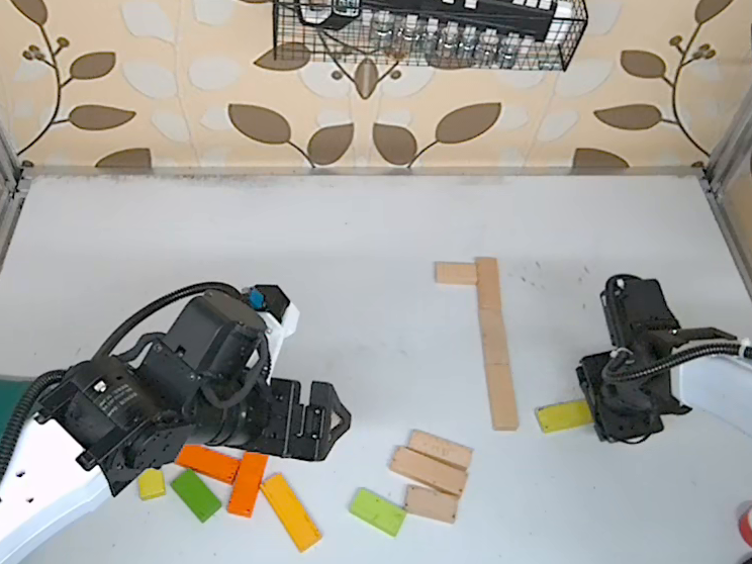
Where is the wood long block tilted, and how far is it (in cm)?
(489, 300), 106.3 cm
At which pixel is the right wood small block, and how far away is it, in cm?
(448, 274), 109.2 cm
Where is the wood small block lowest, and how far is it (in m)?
(423, 501), 0.878 m
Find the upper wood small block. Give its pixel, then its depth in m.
(446, 449), 0.914 m
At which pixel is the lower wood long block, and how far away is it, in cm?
(420, 467), 90.4 cm
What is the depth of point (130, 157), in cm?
124.8
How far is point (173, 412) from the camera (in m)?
0.512
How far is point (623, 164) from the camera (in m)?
1.258
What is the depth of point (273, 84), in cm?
112.9
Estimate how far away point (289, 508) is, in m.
0.880
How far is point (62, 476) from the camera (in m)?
0.468
